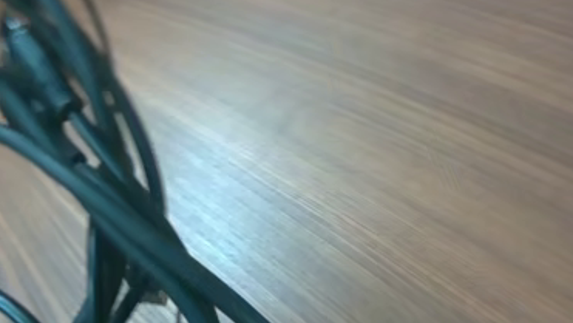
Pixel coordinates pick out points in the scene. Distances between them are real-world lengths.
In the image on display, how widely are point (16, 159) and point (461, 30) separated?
0.518 m

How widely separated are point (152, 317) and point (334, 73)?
30.7 cm

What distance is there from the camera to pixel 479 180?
444 mm

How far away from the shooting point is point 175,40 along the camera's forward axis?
625mm

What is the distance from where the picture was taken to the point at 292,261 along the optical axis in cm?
43.1

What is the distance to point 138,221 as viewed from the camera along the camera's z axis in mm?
93

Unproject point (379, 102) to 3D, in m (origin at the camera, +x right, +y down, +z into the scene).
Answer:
(0.089, -0.058, 0.509)

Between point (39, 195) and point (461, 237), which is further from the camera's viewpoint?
point (39, 195)

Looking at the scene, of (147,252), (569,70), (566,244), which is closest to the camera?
(147,252)

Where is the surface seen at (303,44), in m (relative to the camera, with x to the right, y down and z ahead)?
(0.017, -0.133, 0.576)

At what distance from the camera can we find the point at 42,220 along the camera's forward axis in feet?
1.662

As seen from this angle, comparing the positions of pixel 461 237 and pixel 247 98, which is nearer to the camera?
pixel 461 237

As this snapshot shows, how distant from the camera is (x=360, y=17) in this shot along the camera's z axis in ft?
1.910

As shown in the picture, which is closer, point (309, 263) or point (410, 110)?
point (309, 263)

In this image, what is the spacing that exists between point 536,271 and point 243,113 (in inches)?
11.86

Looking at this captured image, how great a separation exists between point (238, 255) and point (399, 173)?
0.526 ft

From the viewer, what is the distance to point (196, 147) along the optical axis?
20.50 inches

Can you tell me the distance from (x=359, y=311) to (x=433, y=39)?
29.8 cm

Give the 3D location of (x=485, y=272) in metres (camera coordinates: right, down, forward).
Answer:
(0.150, 0.085, 0.400)

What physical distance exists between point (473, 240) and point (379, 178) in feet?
0.304

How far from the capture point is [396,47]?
546mm

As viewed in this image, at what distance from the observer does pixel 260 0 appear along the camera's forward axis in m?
0.634

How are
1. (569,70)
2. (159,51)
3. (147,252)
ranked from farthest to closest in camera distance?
(159,51) > (569,70) > (147,252)
